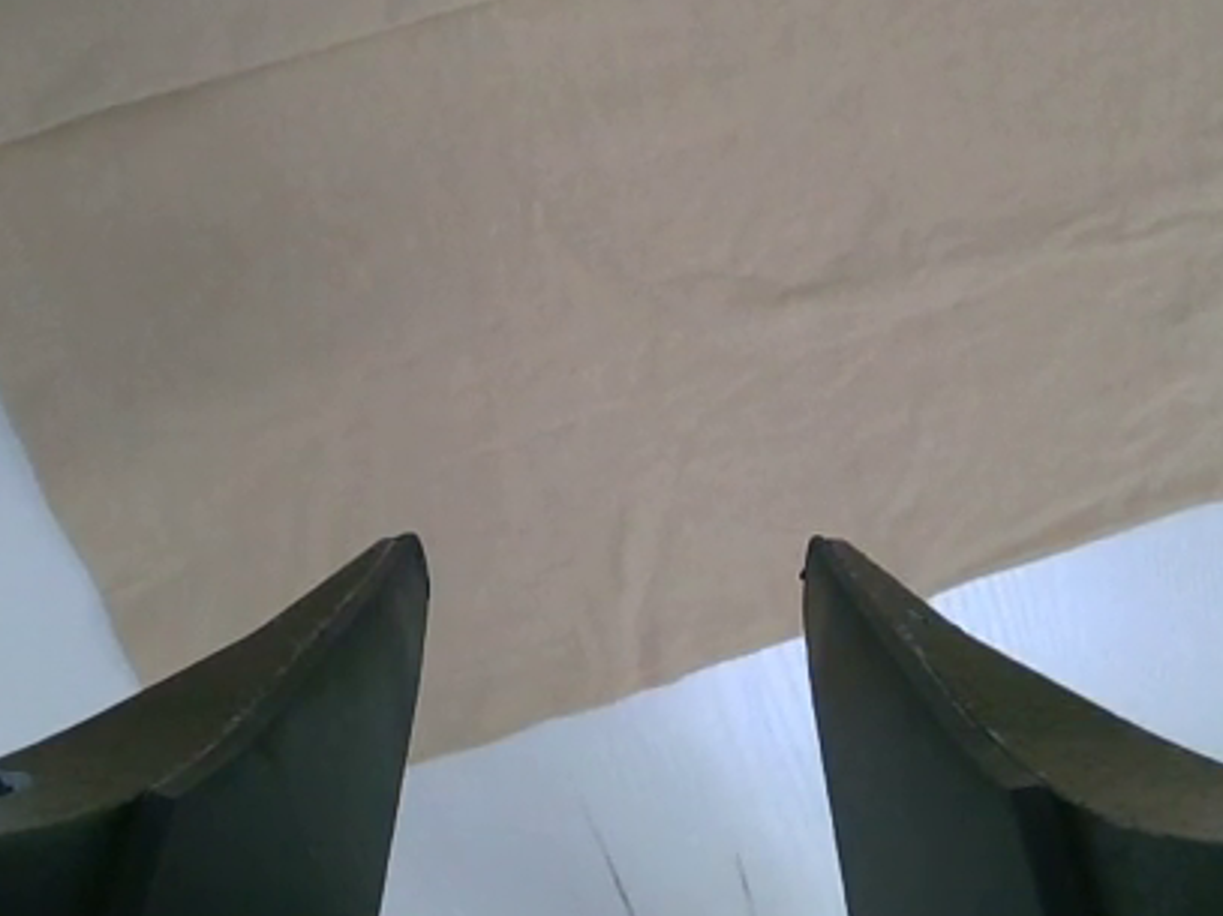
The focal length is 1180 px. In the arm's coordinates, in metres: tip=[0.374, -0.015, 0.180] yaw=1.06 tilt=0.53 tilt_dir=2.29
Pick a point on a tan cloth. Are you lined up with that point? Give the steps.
Tan cloth: at (707, 142)
Spot straight below the gripper: (492, 253)
Offset right in the picture ≈ 0.055 m
Offset up in the picture ≈ 0.026 m
Picture right, in the arm's axes = (cos(yaw), sin(yaw)) = (cos(1.06), sin(1.06)) = (0.489, 0.872)
Picture up, in the arm's axes = (-sin(yaw), cos(yaw)) = (-0.872, 0.489)
Move = offset right · picture right + offset up · picture up = 0.055 · (0.489, 0.872) + 0.026 · (-0.872, 0.489) = (0.004, 0.061) m
Target = tip + move = (0.374, -0.015) + (0.004, 0.061) = (0.378, 0.046) m
Distance to move = √(0.004² + 0.061²) = 0.061 m
Lined up (within 0.02 m)? 0.061 ≥ 0.02, so no
